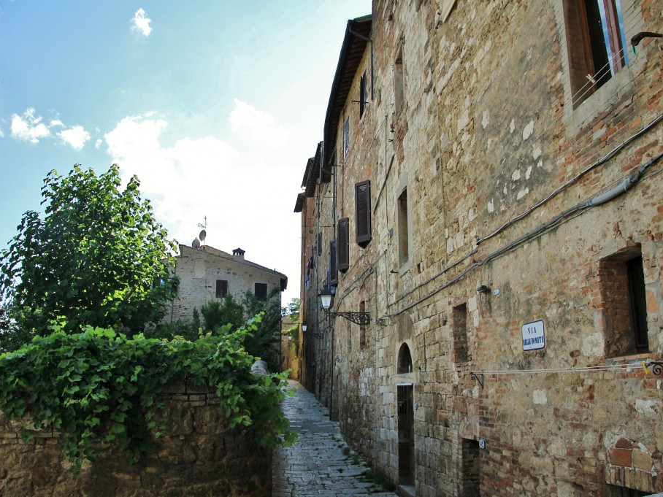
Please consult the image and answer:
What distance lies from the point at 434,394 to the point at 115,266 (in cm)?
941

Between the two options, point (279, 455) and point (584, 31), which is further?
point (279, 455)

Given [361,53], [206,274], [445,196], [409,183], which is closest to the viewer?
[445,196]

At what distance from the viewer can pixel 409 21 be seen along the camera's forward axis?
10.1m

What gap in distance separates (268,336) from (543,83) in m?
20.5

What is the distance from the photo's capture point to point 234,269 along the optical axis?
103 ft

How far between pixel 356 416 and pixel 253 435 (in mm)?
7691

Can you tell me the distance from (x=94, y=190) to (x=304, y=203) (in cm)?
1870

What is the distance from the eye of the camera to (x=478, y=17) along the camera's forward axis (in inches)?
267

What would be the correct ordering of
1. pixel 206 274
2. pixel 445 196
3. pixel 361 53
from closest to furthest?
pixel 445 196 < pixel 361 53 < pixel 206 274

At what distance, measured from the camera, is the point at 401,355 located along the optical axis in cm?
991

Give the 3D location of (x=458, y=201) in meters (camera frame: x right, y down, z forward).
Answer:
(1.69, -0.62, 7.34)

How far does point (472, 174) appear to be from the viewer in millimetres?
6916

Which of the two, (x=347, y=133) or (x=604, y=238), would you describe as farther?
(x=347, y=133)

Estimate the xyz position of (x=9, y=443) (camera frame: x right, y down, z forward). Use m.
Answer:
(-2.80, 1.70, 4.76)

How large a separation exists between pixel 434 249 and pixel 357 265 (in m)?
5.93

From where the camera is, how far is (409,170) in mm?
9681

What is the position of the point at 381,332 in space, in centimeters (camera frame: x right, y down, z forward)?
(102, 172, 1128)

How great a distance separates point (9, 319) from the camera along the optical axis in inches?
684

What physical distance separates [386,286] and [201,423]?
6238 millimetres

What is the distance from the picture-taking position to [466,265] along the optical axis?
22.9ft

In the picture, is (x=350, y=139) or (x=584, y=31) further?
(x=350, y=139)

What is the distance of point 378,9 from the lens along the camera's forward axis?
42.8 feet
